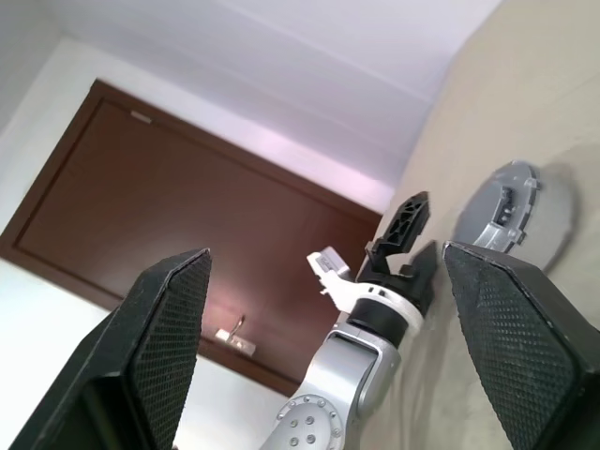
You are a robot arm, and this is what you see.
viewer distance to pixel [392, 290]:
30.0 centimeters.
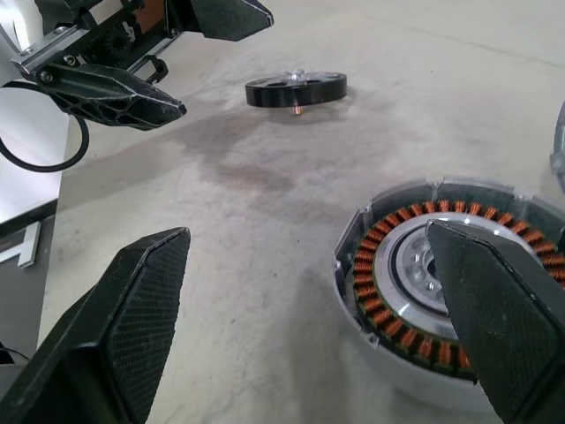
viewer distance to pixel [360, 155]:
23.1 centimeters.
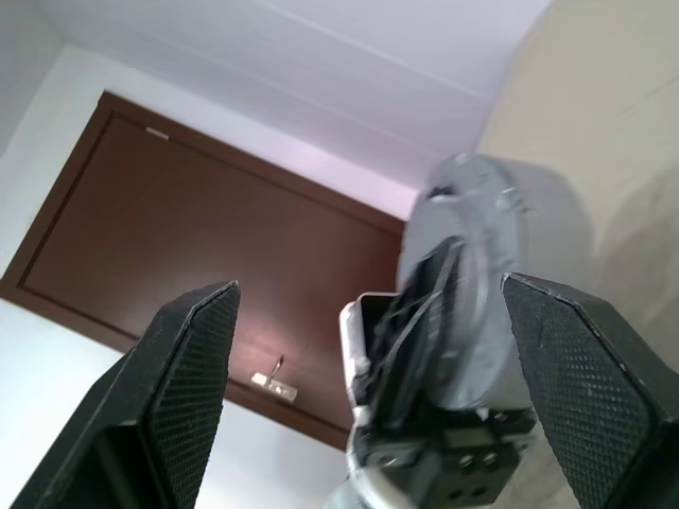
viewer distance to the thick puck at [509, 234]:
11.8 centimeters.
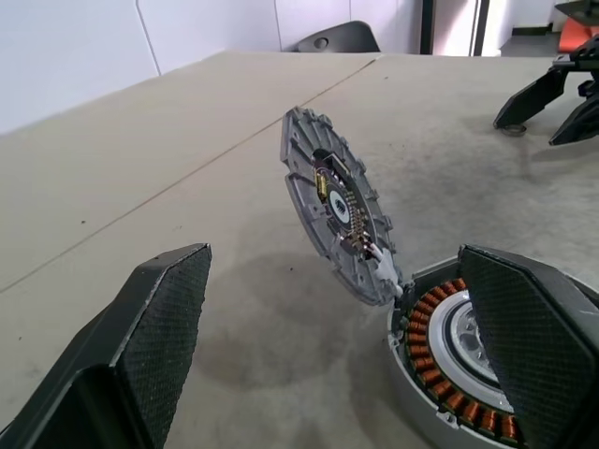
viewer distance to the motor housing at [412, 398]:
13.7 centimeters.
